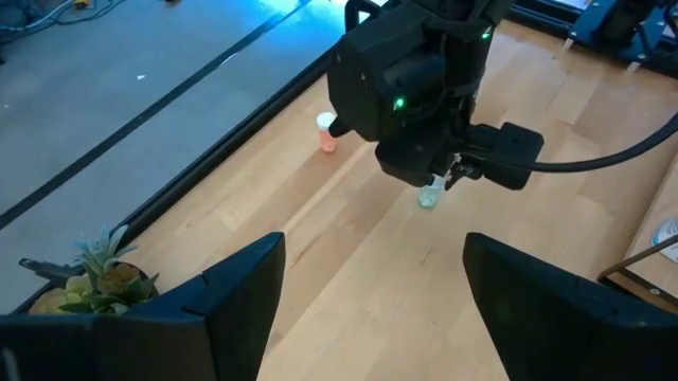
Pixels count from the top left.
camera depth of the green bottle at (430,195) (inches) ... 18
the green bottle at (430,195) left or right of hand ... right
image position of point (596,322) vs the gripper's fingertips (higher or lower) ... lower
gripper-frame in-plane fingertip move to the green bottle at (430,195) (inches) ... right by 4; down by 4
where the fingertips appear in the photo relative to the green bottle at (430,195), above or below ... below
